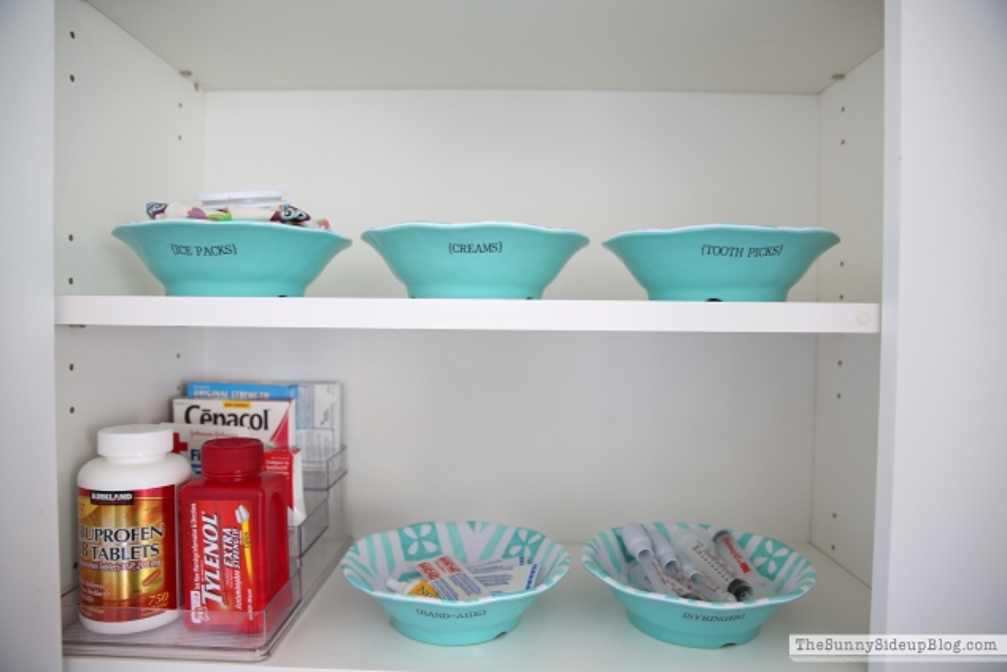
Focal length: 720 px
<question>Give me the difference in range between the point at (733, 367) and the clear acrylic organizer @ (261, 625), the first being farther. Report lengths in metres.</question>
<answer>approx. 0.203 m</answer>
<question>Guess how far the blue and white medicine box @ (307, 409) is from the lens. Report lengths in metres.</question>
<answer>approx. 0.697 m</answer>
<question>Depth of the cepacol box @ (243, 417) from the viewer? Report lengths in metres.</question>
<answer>approx. 0.658 m</answer>
